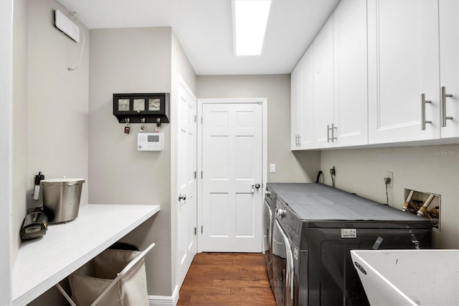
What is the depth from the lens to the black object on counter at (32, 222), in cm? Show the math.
Edge pixels: (34, 207), (34, 239)
Physical span across the view ≈ 16.3 cm
Apparent span = 239 − 207 = 32 px
Focal length ≈ 200 px
Distance from the camera = focal length × physical span ÷ apparent span = 200 × 16.3 ÷ 32 = 101.9 cm
